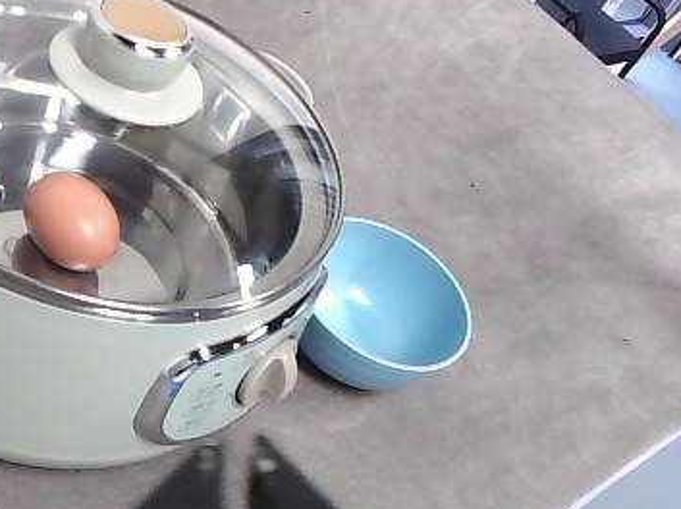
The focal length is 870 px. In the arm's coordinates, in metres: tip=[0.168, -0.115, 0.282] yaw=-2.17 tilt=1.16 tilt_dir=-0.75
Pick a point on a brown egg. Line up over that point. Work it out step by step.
Brown egg: pixel (74, 220)
Going straight down, the gripper lands: below the image
Gap right in the image ≈ -0.020 m
Gap up in the image ≈ 0.251 m
Image right, in the arm's axes = (cos(yaw), sin(yaw)) = (cos(-2.17), sin(-2.17)) = (-0.564, -0.826)
Image up, in the arm's axes = (-sin(yaw), cos(yaw)) = (0.826, -0.564)
Move = gap right × image right + gap up × image up = -0.020 × (-0.564, -0.826) + 0.251 × (0.826, -0.564) = (0.219, -0.125) m
New position = tip + move = (0.168, -0.115) + (0.219, -0.125) = (0.387, -0.240) m
Distance to move = √(0.219² + (-0.125)²) = 0.252 m
Lined up to begin with (within 0.02 m)? 0.252 ≥ 0.02, so no
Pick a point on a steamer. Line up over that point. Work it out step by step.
Steamer: pixel (22, 365)
Going straight down, the gripper lands: below the image
Gap right in the image ≈ -0.031 m
Gap up in the image ≈ 0.146 m
Image right, in the arm's axes = (cos(yaw), sin(yaw)) = (cos(-2.17), sin(-2.17)) = (-0.564, -0.826)
Image up, in the arm's axes = (-sin(yaw), cos(yaw)) = (0.826, -0.564)
Move = gap right × image right + gap up × image up = -0.031 × (-0.564, -0.826) + 0.146 × (0.826, -0.564) = (0.138, -0.057) m
New position = tip + move = (0.168, -0.115) + (0.138, -0.057) = (0.306, -0.172) m
Distance to move = √(0.138² + (-0.057)²) = 0.149 m
Lined up to begin with (within 0.02 m)? 0.149 ≥ 0.02, so no
